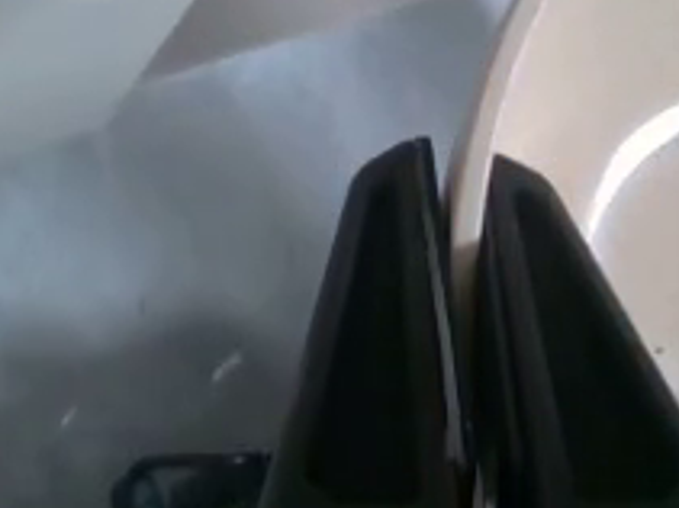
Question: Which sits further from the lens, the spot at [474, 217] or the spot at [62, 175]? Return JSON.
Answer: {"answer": "spot at [62, 175]"}

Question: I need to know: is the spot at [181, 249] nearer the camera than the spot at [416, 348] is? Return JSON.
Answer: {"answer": false}

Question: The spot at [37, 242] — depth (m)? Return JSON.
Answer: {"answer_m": 0.722}

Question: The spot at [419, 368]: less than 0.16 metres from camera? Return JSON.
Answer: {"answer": true}

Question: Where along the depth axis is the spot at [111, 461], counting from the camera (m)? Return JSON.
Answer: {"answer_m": 0.732}

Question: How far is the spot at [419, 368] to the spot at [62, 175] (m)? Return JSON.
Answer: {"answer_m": 0.677}

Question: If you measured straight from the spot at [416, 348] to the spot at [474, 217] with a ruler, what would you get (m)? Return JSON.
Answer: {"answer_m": 0.020}

